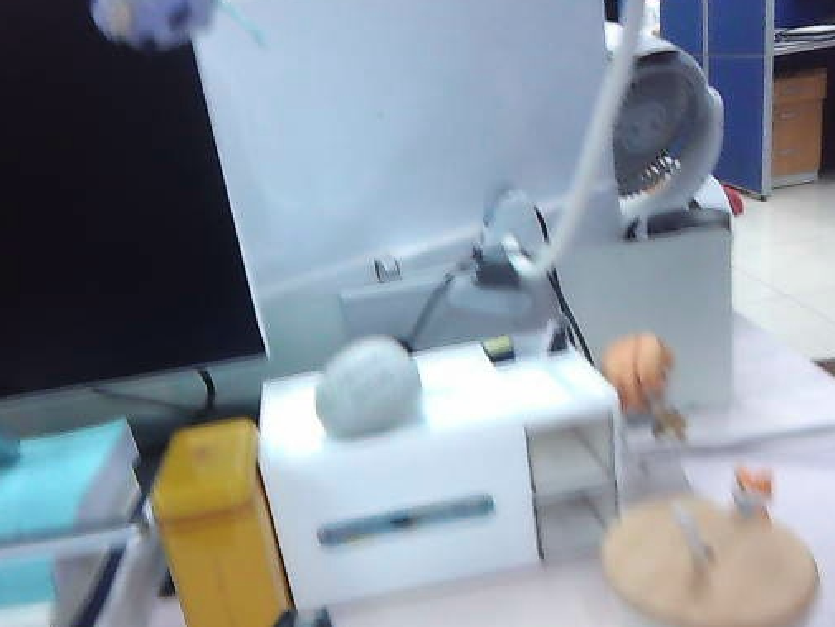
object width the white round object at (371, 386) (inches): 2.8
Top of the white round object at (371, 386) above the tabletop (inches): 6.7
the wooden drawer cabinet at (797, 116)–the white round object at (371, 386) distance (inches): 181.3
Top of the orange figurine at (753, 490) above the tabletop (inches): 3.8
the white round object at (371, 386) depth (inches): 19.0
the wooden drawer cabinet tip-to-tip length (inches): 23.6
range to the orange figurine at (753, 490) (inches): 16.6
